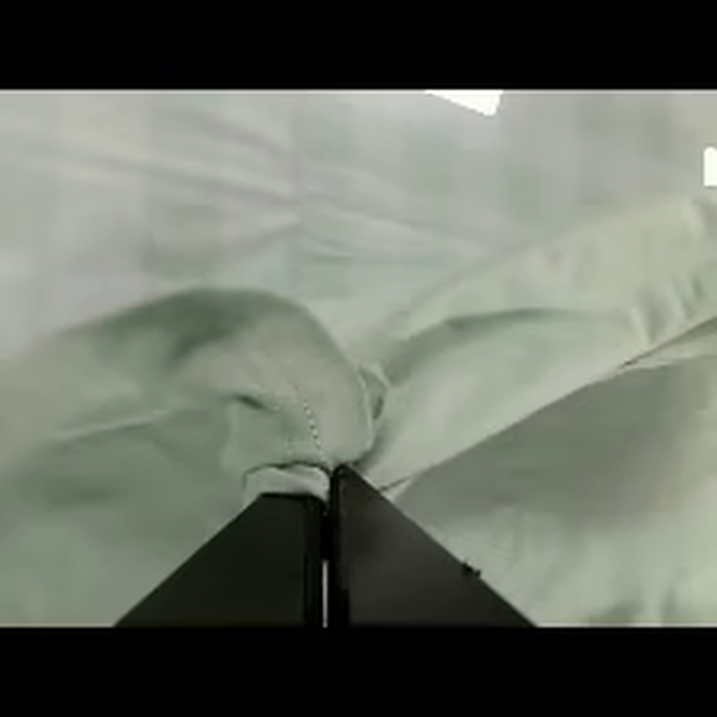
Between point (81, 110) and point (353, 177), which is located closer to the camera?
point (81, 110)

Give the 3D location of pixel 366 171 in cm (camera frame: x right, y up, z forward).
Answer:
(1.8, 11.2, 42.9)

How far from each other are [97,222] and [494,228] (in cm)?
25.1

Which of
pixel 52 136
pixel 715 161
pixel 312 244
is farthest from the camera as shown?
pixel 715 161

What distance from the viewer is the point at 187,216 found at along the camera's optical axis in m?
0.36

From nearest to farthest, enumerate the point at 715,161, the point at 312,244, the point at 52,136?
the point at 52,136, the point at 312,244, the point at 715,161

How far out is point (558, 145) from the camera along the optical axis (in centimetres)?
52.8

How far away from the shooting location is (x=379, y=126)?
0.44 metres

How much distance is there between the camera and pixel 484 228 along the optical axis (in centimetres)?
47.7

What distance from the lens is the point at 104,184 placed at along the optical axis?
344 mm

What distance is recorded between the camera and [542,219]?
509mm

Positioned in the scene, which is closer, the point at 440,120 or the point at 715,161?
the point at 440,120

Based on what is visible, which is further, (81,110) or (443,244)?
(443,244)

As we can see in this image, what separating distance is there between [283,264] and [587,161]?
0.893ft

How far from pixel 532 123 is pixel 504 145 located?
37 mm

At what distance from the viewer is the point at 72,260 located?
0.33 m

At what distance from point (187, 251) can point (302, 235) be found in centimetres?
6.6

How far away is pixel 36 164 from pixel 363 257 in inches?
6.78

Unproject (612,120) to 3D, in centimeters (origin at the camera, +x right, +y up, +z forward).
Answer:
(20.6, 18.5, 56.7)

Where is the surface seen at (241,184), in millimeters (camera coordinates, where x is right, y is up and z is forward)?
(-46, 93, 384)

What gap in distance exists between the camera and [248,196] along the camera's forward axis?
38.4cm

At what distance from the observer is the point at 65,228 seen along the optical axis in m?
0.33

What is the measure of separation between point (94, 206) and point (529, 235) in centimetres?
28.3
